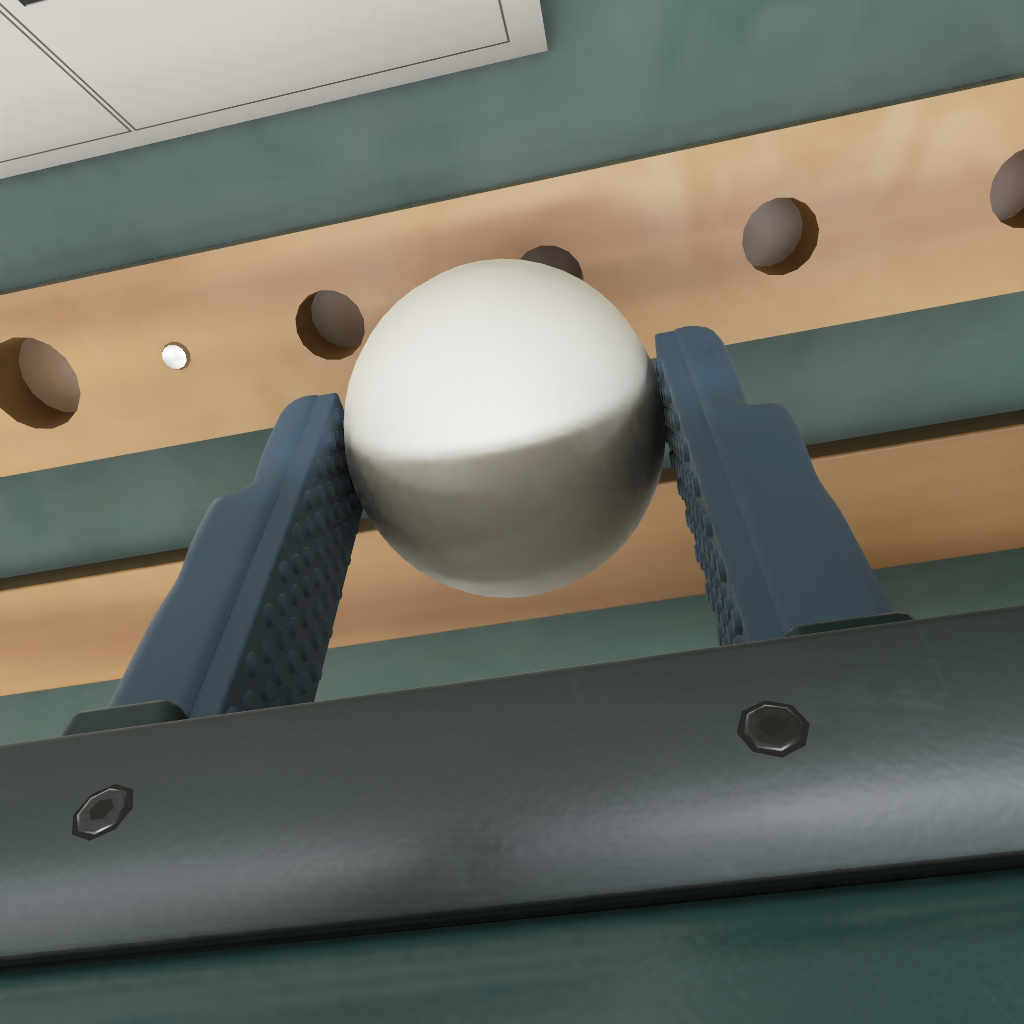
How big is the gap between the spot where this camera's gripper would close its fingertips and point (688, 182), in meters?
0.10

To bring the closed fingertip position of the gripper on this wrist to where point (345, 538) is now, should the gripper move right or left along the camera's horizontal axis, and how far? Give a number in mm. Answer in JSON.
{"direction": "left", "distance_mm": 26}

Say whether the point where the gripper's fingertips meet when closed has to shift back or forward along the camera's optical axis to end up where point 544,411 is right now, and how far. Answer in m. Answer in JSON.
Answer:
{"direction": "back", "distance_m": 0.031}

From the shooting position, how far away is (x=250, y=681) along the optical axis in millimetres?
98

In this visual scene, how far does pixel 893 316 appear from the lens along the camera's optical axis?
0.24m

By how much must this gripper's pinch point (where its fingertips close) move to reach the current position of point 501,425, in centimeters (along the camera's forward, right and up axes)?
(-3.1, 0.0, -0.6)

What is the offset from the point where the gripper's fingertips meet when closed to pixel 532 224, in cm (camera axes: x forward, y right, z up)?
(6.5, 0.7, 5.6)

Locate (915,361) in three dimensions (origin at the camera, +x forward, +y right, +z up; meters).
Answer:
(0.245, 0.117, 0.044)

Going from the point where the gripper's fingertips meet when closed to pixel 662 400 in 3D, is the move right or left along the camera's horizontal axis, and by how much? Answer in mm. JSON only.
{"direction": "right", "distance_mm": 27}

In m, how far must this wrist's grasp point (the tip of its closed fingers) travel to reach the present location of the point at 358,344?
0.11

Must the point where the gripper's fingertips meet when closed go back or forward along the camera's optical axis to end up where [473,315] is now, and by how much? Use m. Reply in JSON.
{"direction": "back", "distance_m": 0.027}

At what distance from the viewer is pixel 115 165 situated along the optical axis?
9.26 inches

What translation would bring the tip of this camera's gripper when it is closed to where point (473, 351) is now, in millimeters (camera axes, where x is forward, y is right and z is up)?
(-30, -4, 5)

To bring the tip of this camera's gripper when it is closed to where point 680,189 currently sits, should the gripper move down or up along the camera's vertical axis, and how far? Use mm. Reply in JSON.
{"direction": "up", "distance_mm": 63}

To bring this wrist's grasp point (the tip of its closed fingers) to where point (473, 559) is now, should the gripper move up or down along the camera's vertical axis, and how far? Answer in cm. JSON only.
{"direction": "down", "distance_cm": 2.5}

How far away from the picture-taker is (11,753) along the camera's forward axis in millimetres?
72

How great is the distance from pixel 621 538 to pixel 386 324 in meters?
0.05

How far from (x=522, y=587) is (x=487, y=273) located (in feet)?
0.16

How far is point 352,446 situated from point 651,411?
0.157 feet

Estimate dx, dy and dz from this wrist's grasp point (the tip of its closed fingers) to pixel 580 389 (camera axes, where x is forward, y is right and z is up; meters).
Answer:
(-0.029, 0.011, 0.000)
